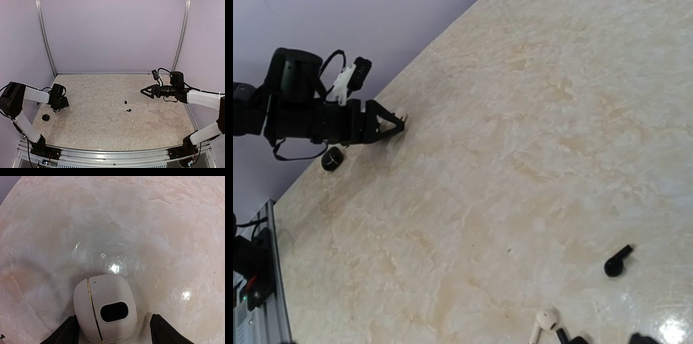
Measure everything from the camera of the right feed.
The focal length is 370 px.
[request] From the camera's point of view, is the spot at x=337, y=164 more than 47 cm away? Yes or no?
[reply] Yes
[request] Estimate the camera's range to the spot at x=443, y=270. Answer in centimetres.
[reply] 38.0 cm
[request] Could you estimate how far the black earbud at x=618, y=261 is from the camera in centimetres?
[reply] 27.0 cm
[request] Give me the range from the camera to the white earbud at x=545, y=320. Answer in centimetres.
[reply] 27.9 cm
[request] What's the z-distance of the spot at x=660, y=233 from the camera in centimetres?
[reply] 27.1 cm
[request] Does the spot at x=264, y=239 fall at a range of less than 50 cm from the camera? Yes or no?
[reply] No
